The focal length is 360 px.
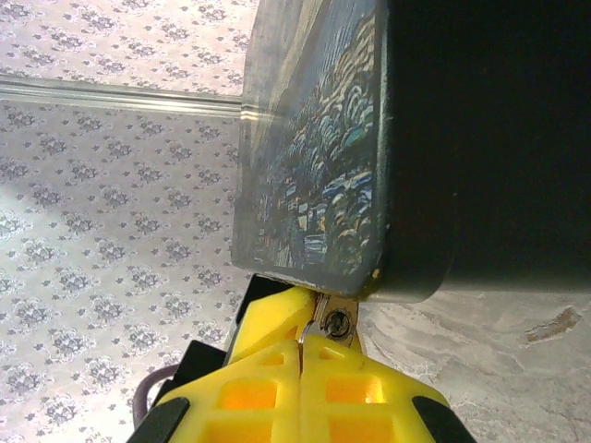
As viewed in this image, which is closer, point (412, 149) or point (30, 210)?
point (412, 149)

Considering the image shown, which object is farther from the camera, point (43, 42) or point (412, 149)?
point (43, 42)

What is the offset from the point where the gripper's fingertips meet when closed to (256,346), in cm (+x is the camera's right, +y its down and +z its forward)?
(-1.5, 0.9, 3.4)

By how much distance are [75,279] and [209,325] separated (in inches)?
10.81

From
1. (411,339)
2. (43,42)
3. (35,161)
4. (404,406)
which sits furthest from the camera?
(35,161)

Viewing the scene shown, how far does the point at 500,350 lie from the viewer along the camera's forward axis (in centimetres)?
15.3

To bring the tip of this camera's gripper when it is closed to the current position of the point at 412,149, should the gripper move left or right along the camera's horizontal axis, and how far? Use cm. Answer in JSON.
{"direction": "right", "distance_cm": 2.0}

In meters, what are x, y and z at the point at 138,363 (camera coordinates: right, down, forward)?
(-0.304, 0.270, 0.685)

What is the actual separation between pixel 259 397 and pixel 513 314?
12.2cm

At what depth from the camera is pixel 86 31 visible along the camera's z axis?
653 millimetres

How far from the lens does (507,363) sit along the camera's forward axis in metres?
0.15

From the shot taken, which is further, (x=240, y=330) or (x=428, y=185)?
(x=240, y=330)

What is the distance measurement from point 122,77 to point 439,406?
0.89 m

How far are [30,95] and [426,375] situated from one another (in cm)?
92.7

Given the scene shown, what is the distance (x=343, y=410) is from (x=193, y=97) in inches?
34.96

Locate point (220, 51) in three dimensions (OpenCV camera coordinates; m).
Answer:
(-0.153, -0.343, 0.719)

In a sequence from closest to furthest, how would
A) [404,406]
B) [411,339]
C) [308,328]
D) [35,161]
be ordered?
[404,406]
[308,328]
[411,339]
[35,161]

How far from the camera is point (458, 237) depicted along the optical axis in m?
0.07

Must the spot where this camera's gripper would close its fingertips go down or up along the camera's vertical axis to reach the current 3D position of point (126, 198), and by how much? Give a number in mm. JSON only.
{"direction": "up", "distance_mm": 85}

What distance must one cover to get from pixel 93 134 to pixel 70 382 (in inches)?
19.90

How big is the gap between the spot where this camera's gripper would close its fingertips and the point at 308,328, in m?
0.03

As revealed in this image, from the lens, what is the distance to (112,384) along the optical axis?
2.178 ft

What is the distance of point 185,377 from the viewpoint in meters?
0.17

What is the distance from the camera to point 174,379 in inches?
6.77

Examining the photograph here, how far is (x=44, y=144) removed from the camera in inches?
29.70

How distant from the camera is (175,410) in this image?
6.1 centimetres

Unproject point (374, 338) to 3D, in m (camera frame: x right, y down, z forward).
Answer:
(0.057, 0.085, 0.263)
